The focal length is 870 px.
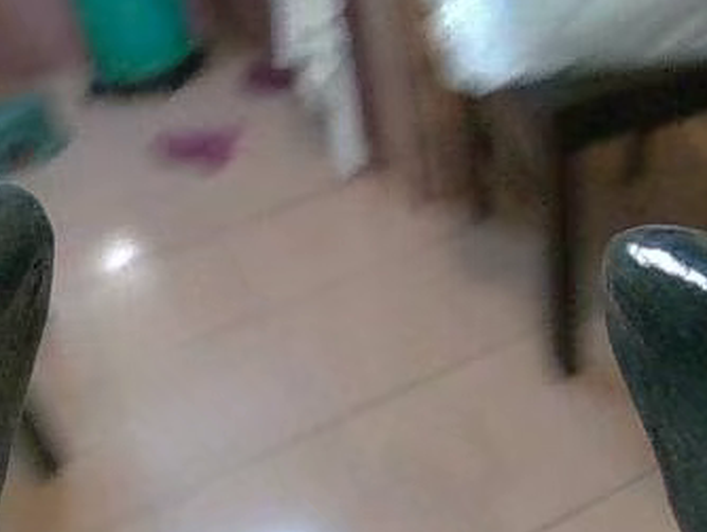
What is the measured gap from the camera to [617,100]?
95.8cm

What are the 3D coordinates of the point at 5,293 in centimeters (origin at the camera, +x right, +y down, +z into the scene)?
(-3.4, 0.3, 8.2)

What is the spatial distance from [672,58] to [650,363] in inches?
37.50

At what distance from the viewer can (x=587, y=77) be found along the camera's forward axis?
979 mm

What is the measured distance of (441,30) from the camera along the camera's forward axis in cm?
106.9

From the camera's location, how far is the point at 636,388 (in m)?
0.101

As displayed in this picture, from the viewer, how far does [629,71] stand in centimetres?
97.2

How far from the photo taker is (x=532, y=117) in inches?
38.88

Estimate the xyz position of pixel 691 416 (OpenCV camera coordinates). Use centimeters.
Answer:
(3.3, 1.4, 8.9)

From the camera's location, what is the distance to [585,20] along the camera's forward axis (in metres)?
0.949

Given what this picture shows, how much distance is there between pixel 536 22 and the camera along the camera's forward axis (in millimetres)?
968

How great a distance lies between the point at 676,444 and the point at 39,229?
72 mm

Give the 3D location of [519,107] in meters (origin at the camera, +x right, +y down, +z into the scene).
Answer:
(0.192, -0.186, 1.016)

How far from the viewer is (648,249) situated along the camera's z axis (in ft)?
0.316
